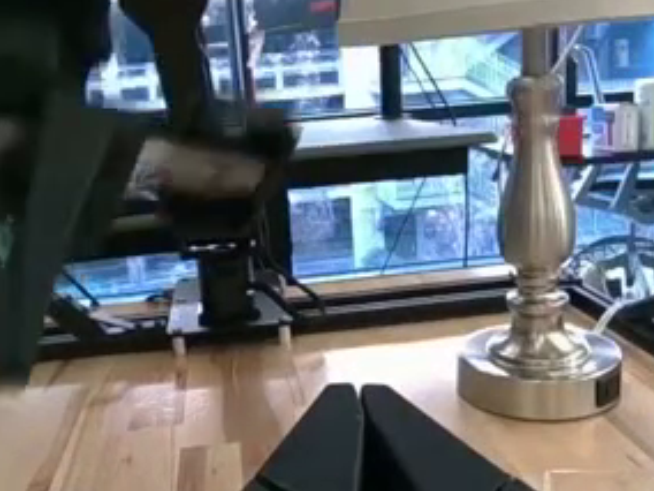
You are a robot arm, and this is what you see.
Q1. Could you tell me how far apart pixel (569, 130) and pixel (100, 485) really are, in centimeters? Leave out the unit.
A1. 215.1

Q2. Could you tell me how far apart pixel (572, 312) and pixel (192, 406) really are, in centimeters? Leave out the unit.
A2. 39.4

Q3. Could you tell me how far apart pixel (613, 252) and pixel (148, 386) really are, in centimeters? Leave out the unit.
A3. 297.8

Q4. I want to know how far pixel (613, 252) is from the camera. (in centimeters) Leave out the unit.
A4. 328.9

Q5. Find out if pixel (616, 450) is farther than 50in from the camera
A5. no

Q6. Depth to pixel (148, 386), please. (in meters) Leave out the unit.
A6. 0.663

